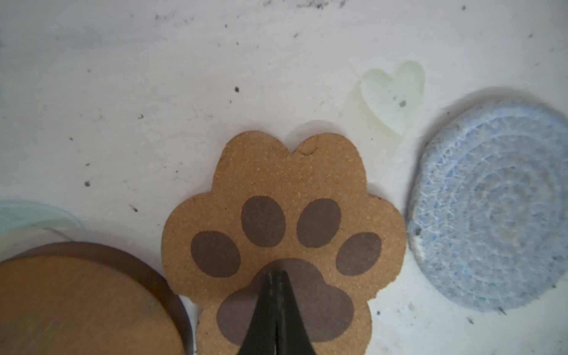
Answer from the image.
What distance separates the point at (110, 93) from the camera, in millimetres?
88 mm.
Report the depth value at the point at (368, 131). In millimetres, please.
99 mm.
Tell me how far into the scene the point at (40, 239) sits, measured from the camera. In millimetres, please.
92 mm.
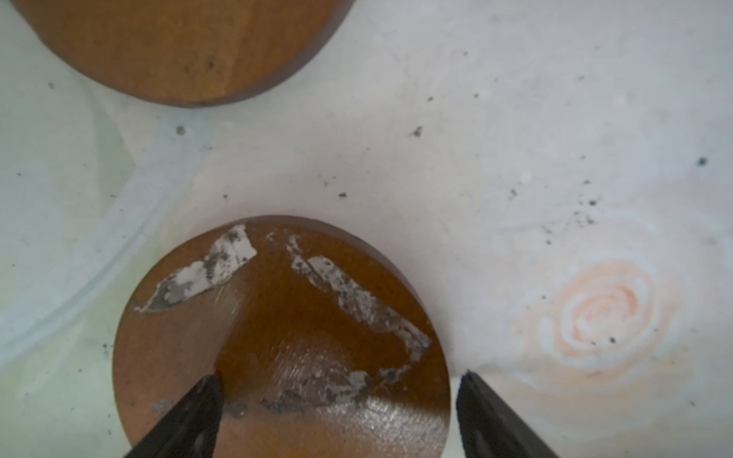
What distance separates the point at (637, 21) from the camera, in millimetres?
85 mm.
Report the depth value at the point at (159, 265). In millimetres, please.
88 mm.
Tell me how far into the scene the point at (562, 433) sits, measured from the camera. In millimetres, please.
111 mm.
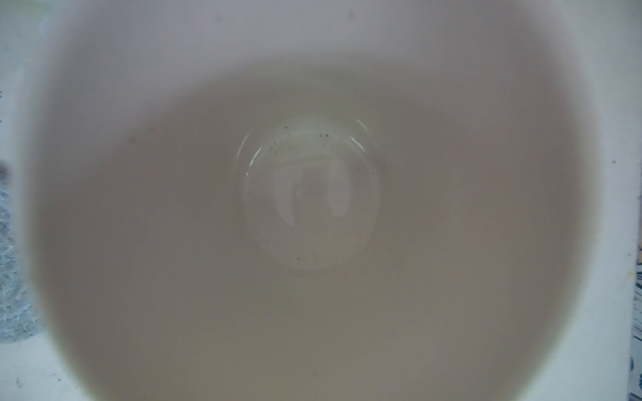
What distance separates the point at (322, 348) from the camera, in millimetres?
79 mm.
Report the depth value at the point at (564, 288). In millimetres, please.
51 mm.
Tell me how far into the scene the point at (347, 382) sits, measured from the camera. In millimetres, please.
64 mm.
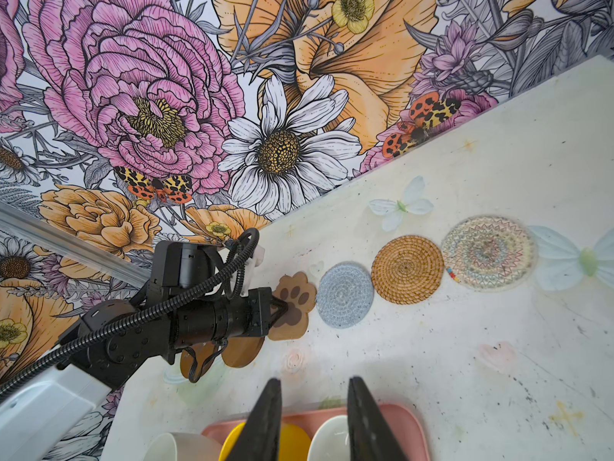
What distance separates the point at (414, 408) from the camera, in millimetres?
294 mm.
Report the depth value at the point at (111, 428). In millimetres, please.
604 mm.
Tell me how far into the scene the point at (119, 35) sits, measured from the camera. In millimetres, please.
401 mm.
